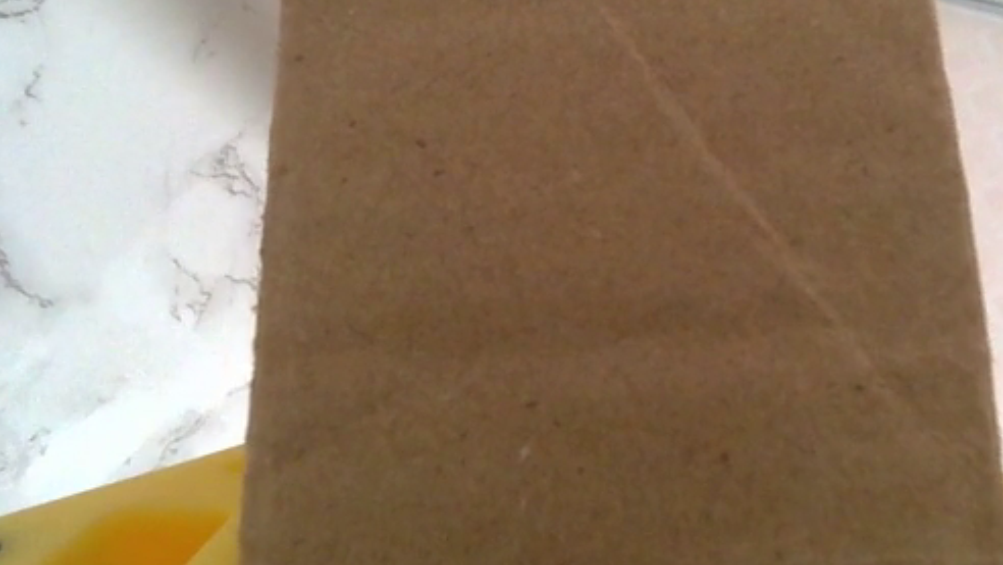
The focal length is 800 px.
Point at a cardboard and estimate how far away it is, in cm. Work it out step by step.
Location: (624, 404)
Opposite edges: (268, 211), (967, 211)
Size in the image = 967 - 268 = 699 px
True size ≈ 5.3 cm
Distance = focal length · true size / size in the image = 800 · 5.3 / 699 = 6.1 cm
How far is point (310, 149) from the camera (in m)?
0.062
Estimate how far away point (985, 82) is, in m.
0.820
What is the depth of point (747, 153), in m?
0.061
